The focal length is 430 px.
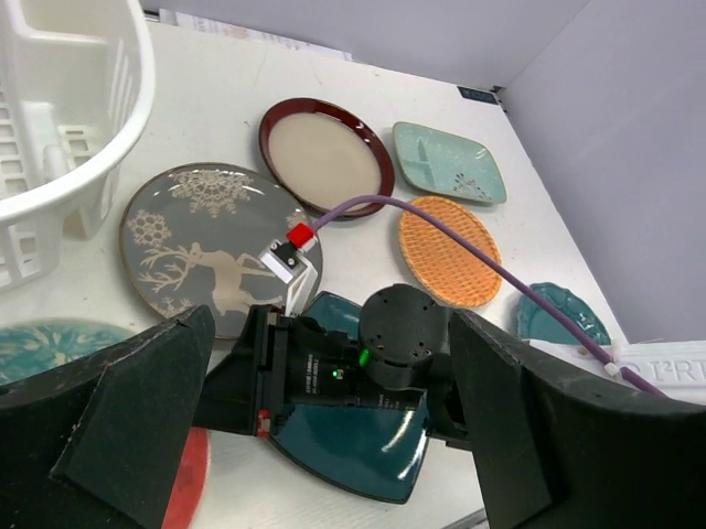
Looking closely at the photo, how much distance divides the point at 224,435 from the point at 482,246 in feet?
1.481

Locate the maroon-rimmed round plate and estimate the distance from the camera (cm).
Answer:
(325,157), 61.6 cm

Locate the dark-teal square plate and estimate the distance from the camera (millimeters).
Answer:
(359, 457), 424 millimeters

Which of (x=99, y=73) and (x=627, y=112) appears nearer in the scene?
(x=99, y=73)

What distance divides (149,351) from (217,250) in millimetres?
385

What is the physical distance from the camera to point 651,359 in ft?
0.902

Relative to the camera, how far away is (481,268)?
635 millimetres

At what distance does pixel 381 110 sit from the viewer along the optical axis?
72.6 cm

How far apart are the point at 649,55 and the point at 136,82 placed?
824 millimetres

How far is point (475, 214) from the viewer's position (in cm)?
71.2

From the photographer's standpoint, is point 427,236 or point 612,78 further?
point 612,78

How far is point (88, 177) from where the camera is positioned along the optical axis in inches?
10.96

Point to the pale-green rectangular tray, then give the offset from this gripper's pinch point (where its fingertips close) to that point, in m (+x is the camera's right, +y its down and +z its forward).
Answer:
(447, 163), offset (0.177, -0.193, 0.574)

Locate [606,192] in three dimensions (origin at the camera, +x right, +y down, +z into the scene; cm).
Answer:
(49.3, -14.4, 80.9)

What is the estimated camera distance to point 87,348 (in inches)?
14.86

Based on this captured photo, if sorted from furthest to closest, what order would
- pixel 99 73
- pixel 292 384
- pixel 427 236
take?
pixel 427 236 → pixel 99 73 → pixel 292 384

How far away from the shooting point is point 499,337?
11.0 cm

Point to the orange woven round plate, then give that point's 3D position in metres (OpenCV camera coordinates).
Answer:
(447, 251), at (0.147, -0.024, 0.622)

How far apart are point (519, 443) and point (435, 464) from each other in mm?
431

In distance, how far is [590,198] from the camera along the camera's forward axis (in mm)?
834

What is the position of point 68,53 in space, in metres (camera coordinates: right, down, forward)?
(-0.257, -0.201, 0.399)
